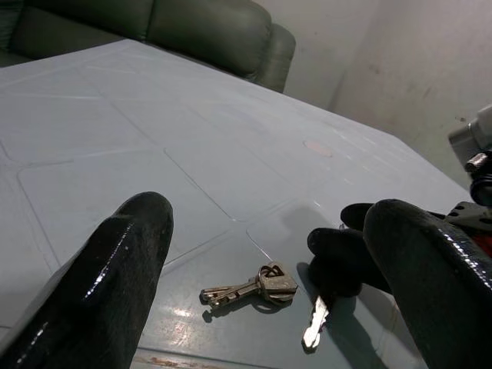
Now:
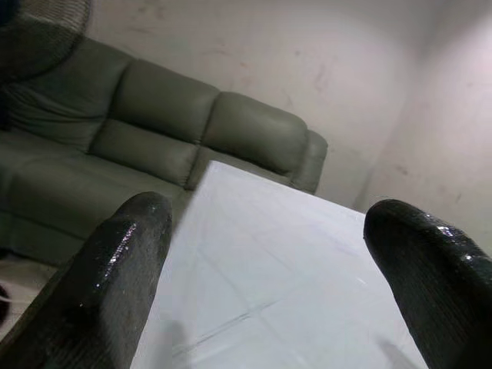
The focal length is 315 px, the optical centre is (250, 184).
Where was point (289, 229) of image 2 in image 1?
[193, 104]
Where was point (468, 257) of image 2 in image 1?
on the gripper
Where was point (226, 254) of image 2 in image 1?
[51, 109]
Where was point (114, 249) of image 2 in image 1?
on the gripper
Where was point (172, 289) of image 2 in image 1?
out of view
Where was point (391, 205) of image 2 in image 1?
on the gripper
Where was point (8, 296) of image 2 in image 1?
out of view
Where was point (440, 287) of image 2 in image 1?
on the gripper
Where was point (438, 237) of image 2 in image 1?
on the gripper
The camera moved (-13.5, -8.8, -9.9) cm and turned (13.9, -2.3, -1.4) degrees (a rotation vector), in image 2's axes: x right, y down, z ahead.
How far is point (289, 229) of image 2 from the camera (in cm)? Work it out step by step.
In image 1: (193, 104)
Lens distortion: small
Without the rotation = (193, 104) rotated by (-13.9, 2.3, 1.4) degrees = (209, 181)
Shift in x = 209 - 289 = -80 px
Pixels from centre = 209 - 250 = -41 px
Depth = (focal length · move right - pixels from centre · move ahead) / shift = (315 · (-13.5) - (-41) · (-9.9)) / (-80) = (-4252.5 - 405.9) / (-80) = -4658.4 / (-80) = 58.2 cm
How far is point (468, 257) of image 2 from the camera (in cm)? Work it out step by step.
In image 1: it moves with the camera, so can't triangulate
Depth by eye ≈ 6.5 cm
